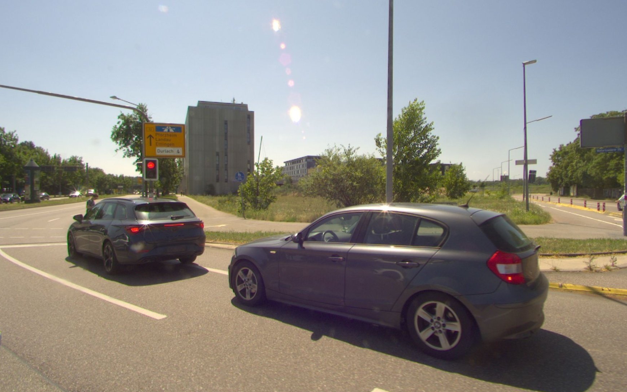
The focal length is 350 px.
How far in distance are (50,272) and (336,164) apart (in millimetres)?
12994

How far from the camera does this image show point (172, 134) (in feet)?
53.1

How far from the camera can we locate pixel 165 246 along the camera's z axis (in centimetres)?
671

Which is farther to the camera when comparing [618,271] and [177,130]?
[177,130]

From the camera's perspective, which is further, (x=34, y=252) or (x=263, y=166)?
(x=263, y=166)

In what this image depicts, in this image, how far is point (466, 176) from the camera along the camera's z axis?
4806 cm

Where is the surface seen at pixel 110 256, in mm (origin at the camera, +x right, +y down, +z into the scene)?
(-3936, 1124, 6914)

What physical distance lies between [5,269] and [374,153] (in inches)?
611

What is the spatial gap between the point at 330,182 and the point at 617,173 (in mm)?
54736

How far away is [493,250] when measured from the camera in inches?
126

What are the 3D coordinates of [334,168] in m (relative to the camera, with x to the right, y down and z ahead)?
(1.15, -1.44, 19.03)

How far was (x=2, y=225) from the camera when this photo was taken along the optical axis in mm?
17698

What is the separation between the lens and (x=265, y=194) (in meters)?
22.3

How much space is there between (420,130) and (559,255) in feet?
34.9

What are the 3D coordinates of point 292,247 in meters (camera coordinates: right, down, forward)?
(-0.27, 0.62, 4.48)

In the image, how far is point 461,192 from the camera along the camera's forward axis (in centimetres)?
4820

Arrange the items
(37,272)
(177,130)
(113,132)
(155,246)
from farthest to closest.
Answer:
(113,132) > (177,130) > (37,272) > (155,246)

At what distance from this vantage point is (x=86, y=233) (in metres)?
7.95

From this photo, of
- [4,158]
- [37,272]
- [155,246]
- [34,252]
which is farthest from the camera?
[4,158]

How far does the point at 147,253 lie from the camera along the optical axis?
647cm

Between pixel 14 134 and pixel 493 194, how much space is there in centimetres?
8616

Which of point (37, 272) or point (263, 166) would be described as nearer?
point (37, 272)

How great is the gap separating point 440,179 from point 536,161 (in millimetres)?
5656
